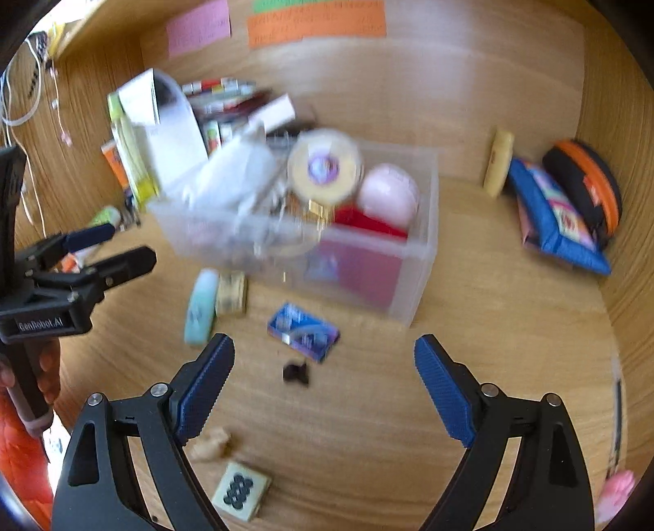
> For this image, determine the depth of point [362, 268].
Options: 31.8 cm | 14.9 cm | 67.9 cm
14.9 cm
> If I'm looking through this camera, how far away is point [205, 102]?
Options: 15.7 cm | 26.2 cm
26.2 cm
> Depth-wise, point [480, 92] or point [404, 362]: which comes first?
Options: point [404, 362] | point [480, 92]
point [404, 362]
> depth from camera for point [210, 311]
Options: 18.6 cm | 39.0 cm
18.6 cm
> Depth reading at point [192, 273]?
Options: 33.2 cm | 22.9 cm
22.9 cm
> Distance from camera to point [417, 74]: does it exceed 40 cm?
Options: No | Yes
No
